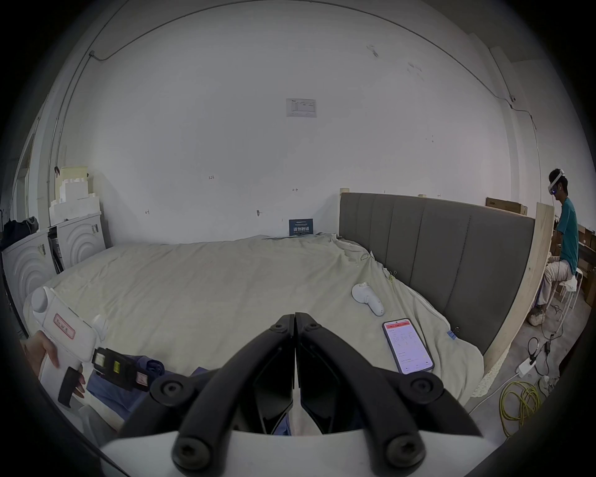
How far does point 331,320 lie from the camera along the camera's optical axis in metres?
0.416

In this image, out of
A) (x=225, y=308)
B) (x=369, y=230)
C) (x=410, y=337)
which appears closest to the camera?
(x=410, y=337)

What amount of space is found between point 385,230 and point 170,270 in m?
0.943

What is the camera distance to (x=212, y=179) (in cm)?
113.0

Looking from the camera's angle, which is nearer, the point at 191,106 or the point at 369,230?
the point at 369,230

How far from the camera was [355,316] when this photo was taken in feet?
1.383

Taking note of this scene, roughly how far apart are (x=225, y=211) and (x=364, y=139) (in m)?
1.191

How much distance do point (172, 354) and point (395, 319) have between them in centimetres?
55.1

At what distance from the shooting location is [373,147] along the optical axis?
1.197 m

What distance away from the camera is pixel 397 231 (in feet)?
1.805

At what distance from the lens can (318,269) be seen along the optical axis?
2.230 ft

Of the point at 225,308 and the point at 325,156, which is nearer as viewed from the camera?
the point at 225,308

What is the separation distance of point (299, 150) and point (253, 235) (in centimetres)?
69.4

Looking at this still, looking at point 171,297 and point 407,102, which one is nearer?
point 171,297

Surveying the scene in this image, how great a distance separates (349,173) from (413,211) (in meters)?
0.869

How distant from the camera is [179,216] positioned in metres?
1.160

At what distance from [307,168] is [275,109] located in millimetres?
509

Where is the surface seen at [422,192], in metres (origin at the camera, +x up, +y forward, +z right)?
(0.435, 1.341, 1.153)

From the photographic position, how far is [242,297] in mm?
511

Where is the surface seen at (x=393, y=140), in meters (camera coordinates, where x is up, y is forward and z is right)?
(0.824, 1.193, 0.796)

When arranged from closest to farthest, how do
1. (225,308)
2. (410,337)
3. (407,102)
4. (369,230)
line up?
(410,337) < (225,308) < (369,230) < (407,102)

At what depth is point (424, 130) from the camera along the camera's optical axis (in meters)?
1.178

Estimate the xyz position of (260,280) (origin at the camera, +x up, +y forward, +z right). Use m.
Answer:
(-0.149, 0.612, -0.137)
